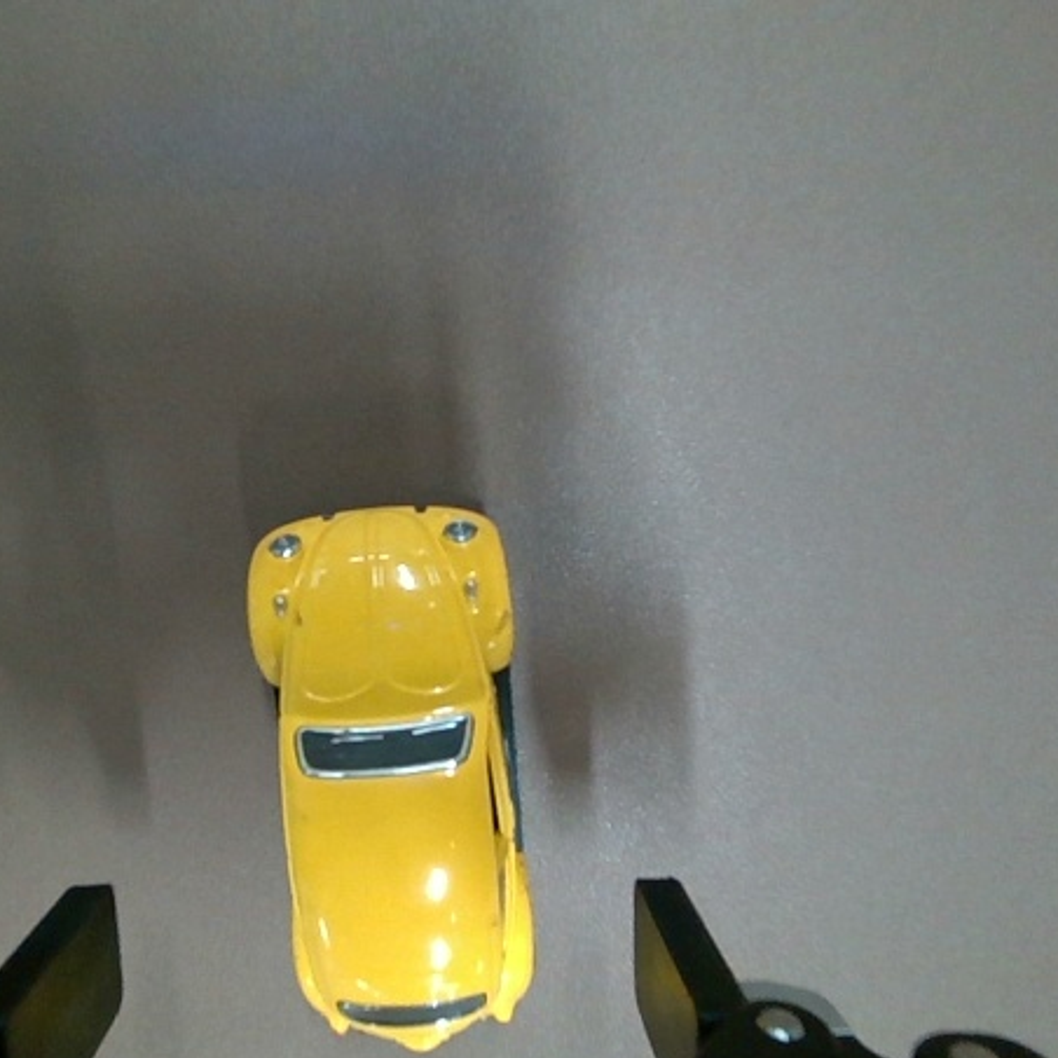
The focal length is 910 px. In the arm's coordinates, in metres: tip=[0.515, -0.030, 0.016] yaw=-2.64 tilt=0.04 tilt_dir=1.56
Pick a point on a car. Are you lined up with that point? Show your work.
Car: at (387, 799)
Going straight down, the gripper lands at: (378, 895)
Error right in the picture ≈ 0.003 m
Error up in the picture ≈ 0.024 m
Picture right, in the arm's axes = (cos(yaw), sin(yaw)) = (cos(-2.64), sin(-2.64)) = (-0.877, -0.481)
Picture up, in the arm's axes = (-sin(yaw), cos(yaw)) = (0.481, -0.877)
Move = error right × picture right + error up × picture up = 0.003 × (-0.877, -0.481) + 0.024 × (0.481, -0.877) = (0.009, -0.022) m
Target = tip + move = (0.515, -0.030) + (0.009, -0.022) = (0.524, -0.052) m
Length of the move = √(0.009² + (-0.022)²) = 0.024 m
Lined up (within 0.02 m)? 0.024 ≥ 0.02, so no
